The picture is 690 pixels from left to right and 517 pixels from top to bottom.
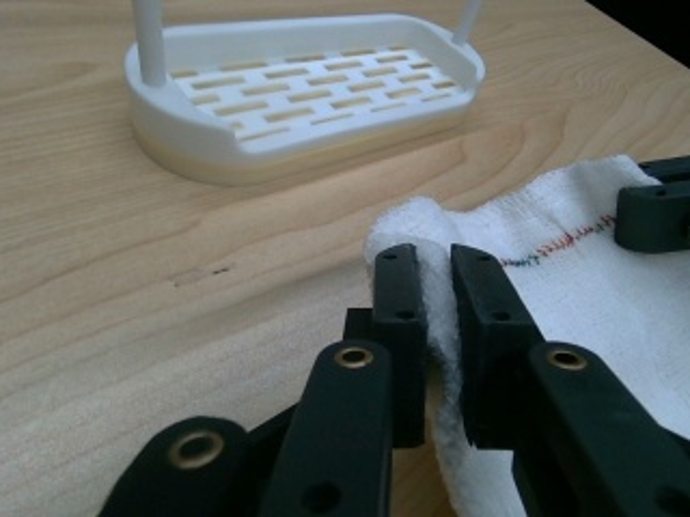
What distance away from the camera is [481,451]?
0.08 metres

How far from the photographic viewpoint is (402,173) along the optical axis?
0.663 feet

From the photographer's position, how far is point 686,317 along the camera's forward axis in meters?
0.12

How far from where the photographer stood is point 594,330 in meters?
0.11

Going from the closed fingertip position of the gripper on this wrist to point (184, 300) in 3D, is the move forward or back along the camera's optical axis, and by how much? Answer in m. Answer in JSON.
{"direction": "forward", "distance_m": 0.031}

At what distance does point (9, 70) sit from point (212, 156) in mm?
93

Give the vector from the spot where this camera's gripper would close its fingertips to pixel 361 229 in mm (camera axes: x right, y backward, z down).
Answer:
(-14, -65, -13)

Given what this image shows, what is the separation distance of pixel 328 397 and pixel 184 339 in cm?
8.3

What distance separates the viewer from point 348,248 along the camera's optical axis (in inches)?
6.62

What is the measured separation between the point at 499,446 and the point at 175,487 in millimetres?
51

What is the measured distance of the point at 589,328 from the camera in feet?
0.37

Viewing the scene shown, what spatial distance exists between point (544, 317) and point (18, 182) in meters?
0.16

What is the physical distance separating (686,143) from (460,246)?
0.29 metres

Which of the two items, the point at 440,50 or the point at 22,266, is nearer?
the point at 22,266

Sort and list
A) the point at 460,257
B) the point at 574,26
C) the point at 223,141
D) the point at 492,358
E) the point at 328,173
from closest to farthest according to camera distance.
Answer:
the point at 492,358 → the point at 460,257 → the point at 223,141 → the point at 328,173 → the point at 574,26

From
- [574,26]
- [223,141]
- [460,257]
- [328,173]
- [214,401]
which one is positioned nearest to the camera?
[460,257]

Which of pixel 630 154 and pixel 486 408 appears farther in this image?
pixel 630 154

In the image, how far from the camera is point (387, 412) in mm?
61

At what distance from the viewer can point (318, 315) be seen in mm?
148

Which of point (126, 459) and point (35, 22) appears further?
point (35, 22)

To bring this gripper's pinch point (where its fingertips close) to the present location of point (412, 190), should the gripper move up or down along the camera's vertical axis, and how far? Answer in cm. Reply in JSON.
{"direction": "up", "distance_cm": 3.1}

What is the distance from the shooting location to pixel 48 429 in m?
0.11

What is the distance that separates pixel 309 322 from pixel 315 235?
3.6cm

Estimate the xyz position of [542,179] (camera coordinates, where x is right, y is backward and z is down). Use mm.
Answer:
(62, -142, -25)

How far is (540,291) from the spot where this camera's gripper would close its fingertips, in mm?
31

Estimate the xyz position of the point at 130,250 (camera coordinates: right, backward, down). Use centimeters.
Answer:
(-6.5, -14.9, -0.2)

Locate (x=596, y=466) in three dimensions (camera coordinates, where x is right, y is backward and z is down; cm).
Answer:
(2.7, -4.7, 2.2)
